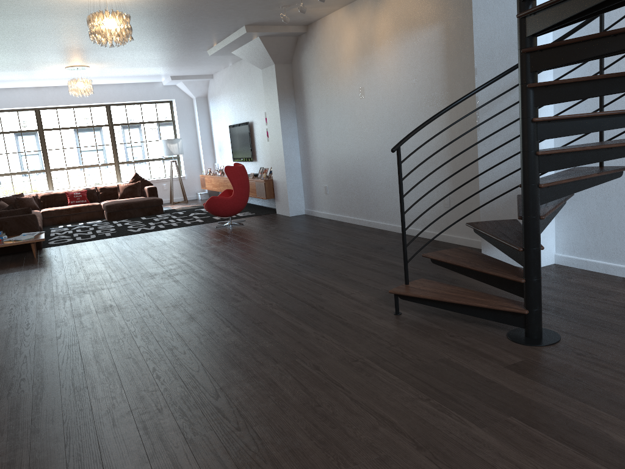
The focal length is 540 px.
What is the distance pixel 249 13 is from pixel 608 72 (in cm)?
464

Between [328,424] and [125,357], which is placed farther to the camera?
[125,357]

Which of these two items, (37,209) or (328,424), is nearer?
(328,424)

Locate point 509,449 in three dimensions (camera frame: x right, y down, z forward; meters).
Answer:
(0.80, 0.87, 2.19)

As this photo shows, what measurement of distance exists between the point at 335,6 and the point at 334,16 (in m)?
0.33

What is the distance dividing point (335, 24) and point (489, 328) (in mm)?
5475

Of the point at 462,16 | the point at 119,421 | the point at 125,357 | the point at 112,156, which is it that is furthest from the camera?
the point at 112,156

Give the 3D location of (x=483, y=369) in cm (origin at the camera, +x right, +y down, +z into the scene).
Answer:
(92, 73, 292)

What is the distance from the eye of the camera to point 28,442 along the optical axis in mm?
2596

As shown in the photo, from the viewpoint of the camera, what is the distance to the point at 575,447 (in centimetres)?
216

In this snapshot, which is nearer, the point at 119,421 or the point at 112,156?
the point at 119,421

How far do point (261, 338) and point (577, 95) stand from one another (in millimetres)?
2411

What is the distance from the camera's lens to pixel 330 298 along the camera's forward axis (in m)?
4.42

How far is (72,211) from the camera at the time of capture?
37.0ft

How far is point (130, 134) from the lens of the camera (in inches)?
533

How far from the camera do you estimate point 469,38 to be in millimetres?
5356

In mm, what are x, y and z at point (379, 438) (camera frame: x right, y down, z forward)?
(293, 886, 2355)

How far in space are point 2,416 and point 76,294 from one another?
2573 millimetres

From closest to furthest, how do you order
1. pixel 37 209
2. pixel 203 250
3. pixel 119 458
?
pixel 119 458
pixel 203 250
pixel 37 209

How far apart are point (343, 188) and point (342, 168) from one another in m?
0.30

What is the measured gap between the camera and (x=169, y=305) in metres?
4.66

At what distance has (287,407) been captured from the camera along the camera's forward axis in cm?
270

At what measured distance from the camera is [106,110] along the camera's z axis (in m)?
13.3
